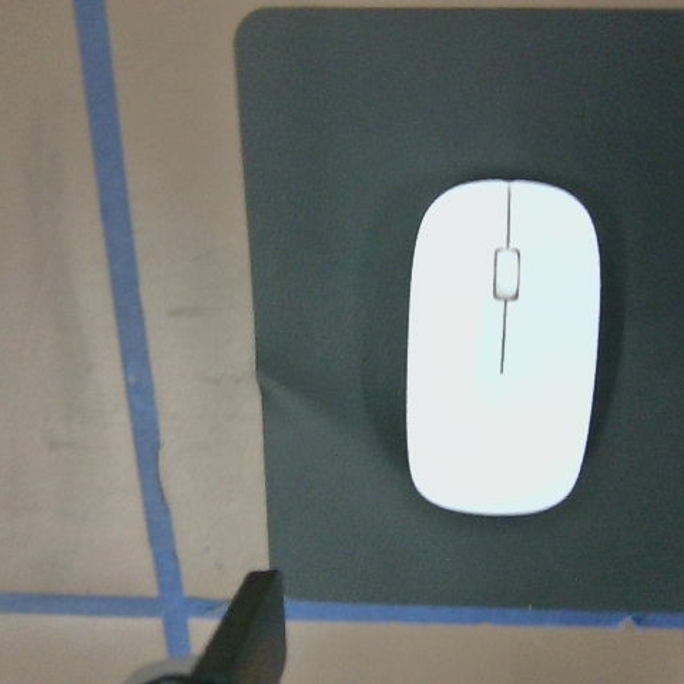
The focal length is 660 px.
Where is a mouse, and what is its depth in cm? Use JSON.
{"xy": [503, 321], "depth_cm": 20.1}
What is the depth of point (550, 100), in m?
0.203
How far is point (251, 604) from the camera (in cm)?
12.7
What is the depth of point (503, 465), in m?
0.216
